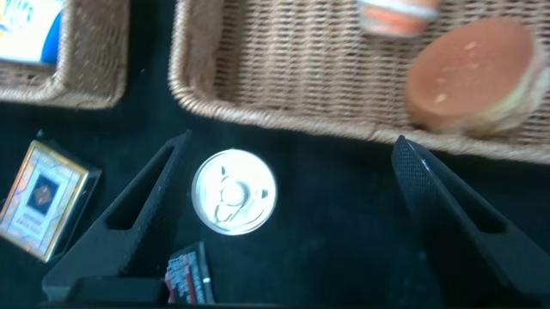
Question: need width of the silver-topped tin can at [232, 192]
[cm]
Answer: Something like 6.6 centimetres.

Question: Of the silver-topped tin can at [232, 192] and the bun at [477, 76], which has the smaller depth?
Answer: The bun is the nearer one.

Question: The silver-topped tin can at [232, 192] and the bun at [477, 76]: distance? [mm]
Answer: roughly 180 millimetres

